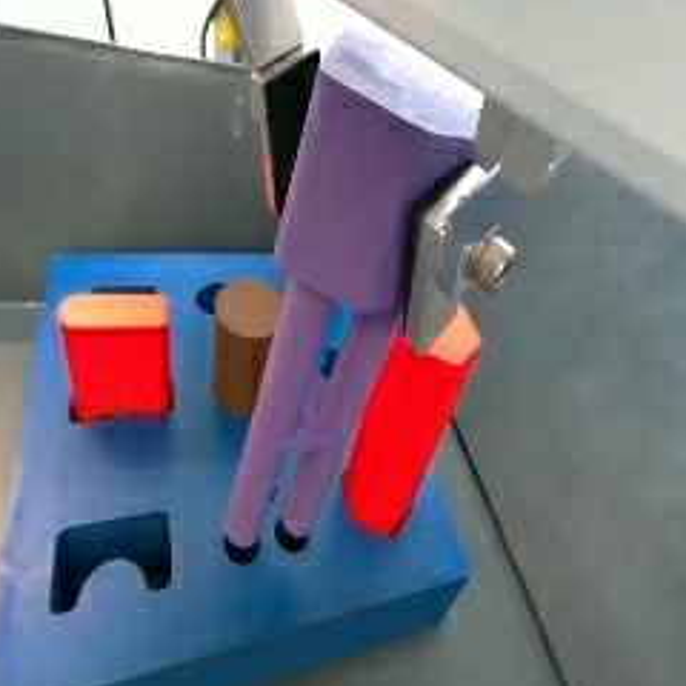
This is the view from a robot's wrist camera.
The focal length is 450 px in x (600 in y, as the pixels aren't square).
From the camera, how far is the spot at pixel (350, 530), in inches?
approximately 9.7 inches
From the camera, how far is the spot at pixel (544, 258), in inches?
approximately 15.1 inches
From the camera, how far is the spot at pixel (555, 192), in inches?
approximately 15.8 inches
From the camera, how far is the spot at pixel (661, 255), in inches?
approximately 12.9 inches
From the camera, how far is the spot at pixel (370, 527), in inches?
approximately 9.7 inches
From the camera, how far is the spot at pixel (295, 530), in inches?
approximately 8.6 inches
